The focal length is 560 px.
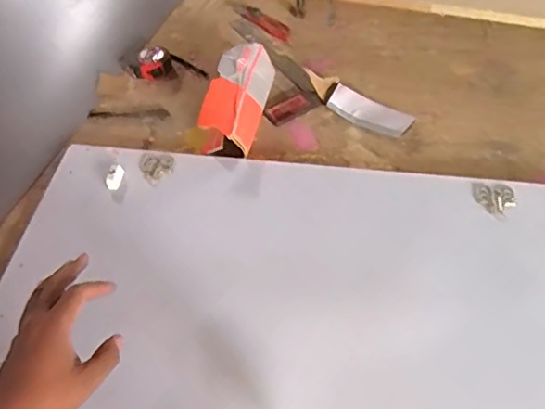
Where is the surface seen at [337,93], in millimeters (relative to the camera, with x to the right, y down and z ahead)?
(112, -192, 982)

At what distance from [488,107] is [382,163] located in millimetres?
230

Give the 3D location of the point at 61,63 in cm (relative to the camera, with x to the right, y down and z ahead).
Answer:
(-51.0, -34.1, 133.9)

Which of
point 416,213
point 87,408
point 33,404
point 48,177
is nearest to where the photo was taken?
point 33,404

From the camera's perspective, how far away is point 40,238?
801 mm

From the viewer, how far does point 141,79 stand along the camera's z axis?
1049 mm

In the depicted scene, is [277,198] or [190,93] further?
[190,93]

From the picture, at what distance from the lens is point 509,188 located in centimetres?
84.0

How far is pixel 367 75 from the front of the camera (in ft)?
3.492

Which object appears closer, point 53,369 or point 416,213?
point 53,369

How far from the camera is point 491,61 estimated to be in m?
1.064

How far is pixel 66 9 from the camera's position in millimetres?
1268

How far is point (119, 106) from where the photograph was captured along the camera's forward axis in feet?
3.395

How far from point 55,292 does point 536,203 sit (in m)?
0.653

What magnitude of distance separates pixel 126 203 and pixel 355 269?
1.167ft

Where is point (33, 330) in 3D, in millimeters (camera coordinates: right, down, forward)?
(-227, 120, 524)

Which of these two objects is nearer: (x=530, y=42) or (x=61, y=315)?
(x=61, y=315)

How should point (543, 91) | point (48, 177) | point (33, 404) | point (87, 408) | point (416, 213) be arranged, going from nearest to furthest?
point (33, 404) → point (87, 408) → point (416, 213) → point (48, 177) → point (543, 91)

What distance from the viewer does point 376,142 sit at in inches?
37.07

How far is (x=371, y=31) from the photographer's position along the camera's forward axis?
1.134 metres

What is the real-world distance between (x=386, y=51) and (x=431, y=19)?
0.140m

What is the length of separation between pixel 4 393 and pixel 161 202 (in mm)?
400

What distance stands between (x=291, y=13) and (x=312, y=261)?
620mm
